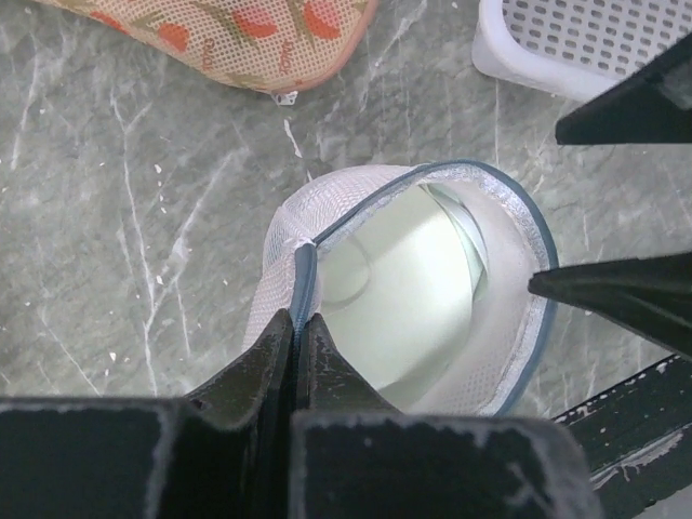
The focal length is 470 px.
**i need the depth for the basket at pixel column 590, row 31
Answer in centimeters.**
38.6 centimeters

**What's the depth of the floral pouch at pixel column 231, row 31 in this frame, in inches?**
12.0 inches

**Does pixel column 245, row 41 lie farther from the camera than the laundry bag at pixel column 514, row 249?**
yes

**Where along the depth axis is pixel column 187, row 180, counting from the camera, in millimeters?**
343 millimeters

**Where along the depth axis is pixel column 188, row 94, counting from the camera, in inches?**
13.4 inches

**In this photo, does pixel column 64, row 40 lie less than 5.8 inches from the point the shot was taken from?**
no

